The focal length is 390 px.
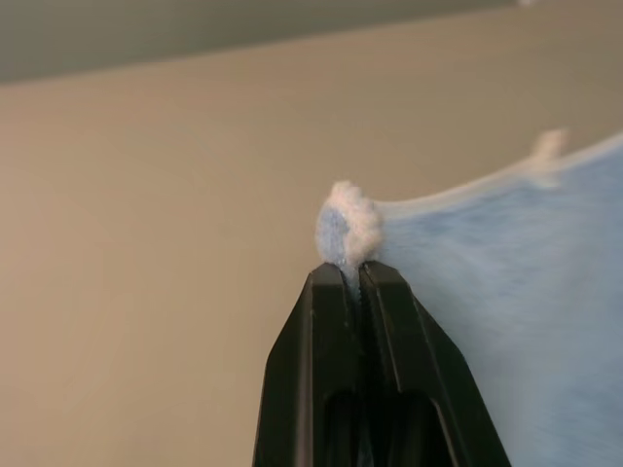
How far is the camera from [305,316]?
0.072m

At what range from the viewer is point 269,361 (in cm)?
6.7

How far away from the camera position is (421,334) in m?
0.067

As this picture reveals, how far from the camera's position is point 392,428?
0.199 ft

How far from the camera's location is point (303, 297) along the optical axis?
78 mm

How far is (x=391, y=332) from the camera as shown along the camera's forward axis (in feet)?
0.220

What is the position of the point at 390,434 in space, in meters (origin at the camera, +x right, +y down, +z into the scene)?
(0.013, 0.032, 0.061)

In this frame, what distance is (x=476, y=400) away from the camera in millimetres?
60

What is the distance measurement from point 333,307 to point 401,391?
20mm

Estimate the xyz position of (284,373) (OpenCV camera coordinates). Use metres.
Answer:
(-0.004, 0.023, 0.063)

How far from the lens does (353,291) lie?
0.087 meters

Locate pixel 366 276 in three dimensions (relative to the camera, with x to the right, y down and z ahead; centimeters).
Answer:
(1.2, 0.9, 8.4)

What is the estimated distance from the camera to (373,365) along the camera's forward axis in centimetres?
6.8
